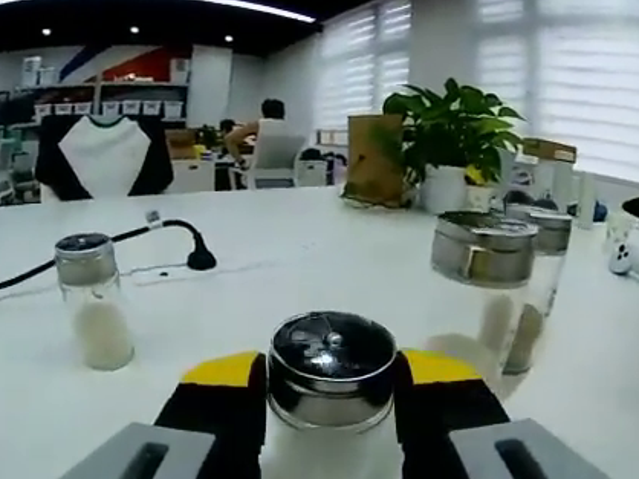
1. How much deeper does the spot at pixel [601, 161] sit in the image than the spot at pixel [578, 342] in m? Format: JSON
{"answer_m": 1.254}
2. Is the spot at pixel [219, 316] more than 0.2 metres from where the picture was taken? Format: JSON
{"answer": true}
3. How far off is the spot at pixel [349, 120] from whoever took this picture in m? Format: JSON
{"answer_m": 0.924}
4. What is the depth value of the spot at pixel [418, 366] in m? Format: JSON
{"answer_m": 0.099}
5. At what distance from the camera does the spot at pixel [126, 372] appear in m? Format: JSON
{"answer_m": 0.183}
